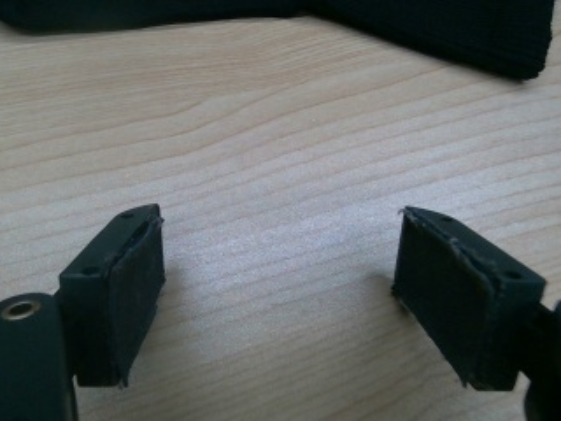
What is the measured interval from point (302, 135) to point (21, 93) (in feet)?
0.349

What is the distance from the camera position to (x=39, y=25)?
151mm

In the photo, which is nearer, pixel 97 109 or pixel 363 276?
pixel 363 276

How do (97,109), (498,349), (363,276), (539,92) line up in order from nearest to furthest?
(498,349) → (363,276) → (97,109) → (539,92)

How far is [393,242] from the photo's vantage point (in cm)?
11.6

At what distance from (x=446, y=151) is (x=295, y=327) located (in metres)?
0.080

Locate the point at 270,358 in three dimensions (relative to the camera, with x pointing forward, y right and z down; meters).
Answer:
(0.097, -0.003, 0.038)

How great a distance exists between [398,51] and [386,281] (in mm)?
100

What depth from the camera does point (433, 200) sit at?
0.410 feet

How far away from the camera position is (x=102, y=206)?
114 millimetres

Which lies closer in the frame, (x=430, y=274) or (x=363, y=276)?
(x=430, y=274)

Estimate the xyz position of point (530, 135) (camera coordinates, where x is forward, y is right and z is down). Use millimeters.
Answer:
(142, 87, -26)

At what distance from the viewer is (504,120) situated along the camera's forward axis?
0.145m

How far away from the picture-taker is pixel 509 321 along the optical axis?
66 millimetres

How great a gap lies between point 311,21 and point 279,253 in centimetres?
11.0

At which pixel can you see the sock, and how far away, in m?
(433, 27), 0.162 m

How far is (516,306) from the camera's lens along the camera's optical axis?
0.065 metres

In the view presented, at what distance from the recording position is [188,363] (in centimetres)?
9.4
